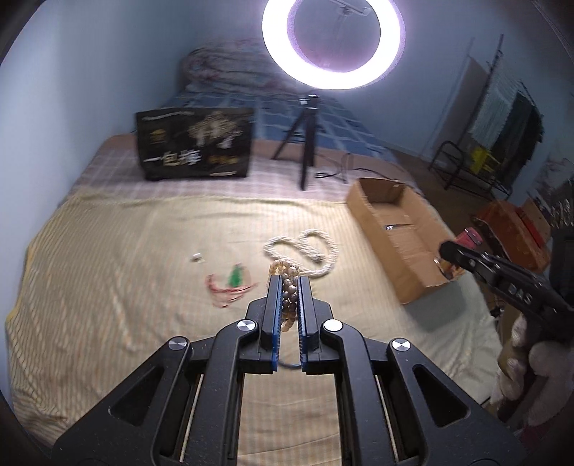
Compared with point (388,309), is point (215,180) farther from the camera?
Yep.
Would you say point (443,69) sits under 300 cm away from the camera?
Yep.
How big is the depth gap between point (112,162) and point (348,61) in centimeters?
7.6 cm.
Estimate the true distance between point (443,69) and point (112,162). Give it in centimeters.
242.0 cm.
How far is point (318,357) away from point (388,309) in centimeters?
29.5 cm.
Tell me the distance from the viewpoint to point (340,286). Give it in centimeters.
32.2 cm.
Work out how far point (348,61) is from point (215,180). Give it in centimeters.
36.3 cm.
Work out how far point (318,357) is from the camera's viewpoint. Give it in centimeters.
6.8 cm.
